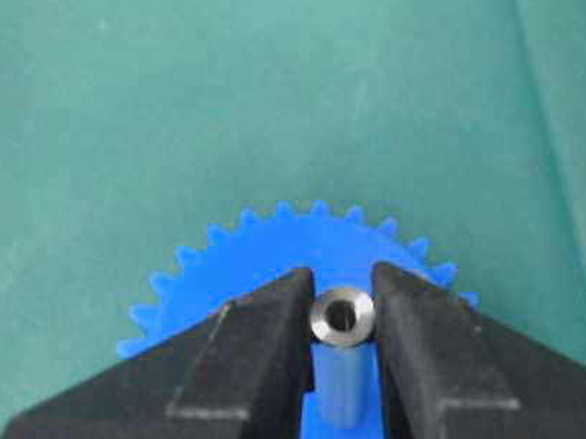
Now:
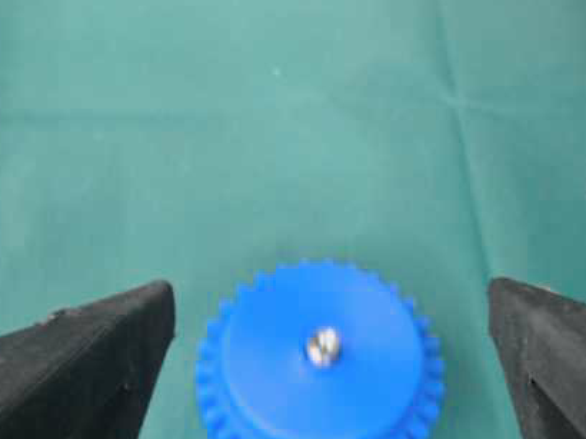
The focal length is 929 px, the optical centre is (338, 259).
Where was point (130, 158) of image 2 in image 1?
[25, 21]
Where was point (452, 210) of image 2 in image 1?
[498, 68]
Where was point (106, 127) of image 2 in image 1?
out of view
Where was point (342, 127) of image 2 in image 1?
out of view
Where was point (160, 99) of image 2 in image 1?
out of view
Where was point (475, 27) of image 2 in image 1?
out of view
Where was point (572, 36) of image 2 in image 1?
out of view
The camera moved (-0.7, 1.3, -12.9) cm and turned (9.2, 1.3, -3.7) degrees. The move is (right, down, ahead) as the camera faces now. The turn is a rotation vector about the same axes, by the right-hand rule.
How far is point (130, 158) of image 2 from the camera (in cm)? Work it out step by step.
Same point in image 1: (25, 21)
Lens distortion: small
With the camera's turn undone = (25, 21) rotated by (-9.2, -1.3, 3.7) degrees = (22, 154)
Parallax in x = 22 - 130 = -108 px
Pixels from centre = 22 - 338 = -316 px
Depth = (focal length * move right - pixels from centre * move ahead) / parallax = (929 * (-0.7) - (-316) * (-12.9)) / (-108) = (-650.3 - 4076.4) / (-108) = -4726.7 / (-108) = 43.8 cm
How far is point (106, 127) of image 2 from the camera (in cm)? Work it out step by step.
Same point in image 1: out of view, so can't triangulate
Estimated depth ≈ 44.0 cm
